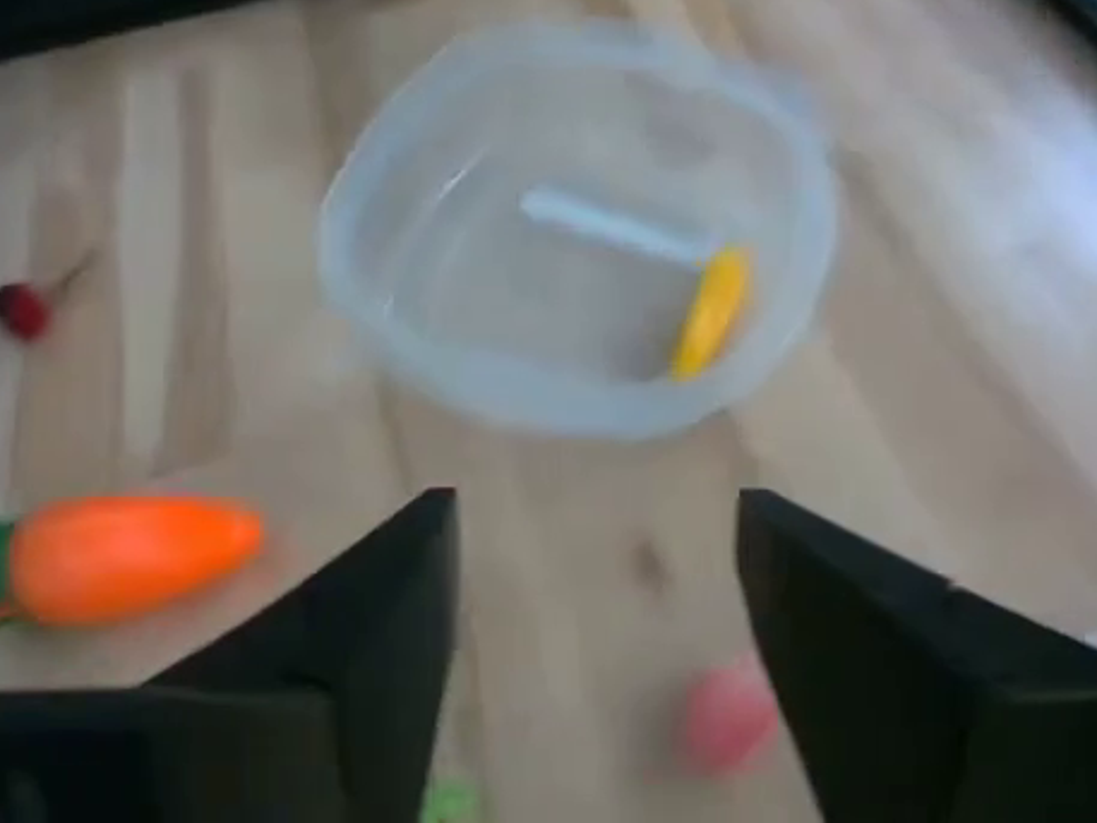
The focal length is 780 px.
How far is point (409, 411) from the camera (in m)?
0.286
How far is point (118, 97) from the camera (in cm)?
39.1
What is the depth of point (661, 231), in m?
0.317
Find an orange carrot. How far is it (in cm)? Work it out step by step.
Location: (104, 557)
Edge pixels: (138, 497), (138, 615)
Span in pixels = 615 - 497 = 118 px
True span ≈ 3.6 cm
Depth = focal length * true span / span in pixels = 780 * 3.6 / 118 = 23.8 cm
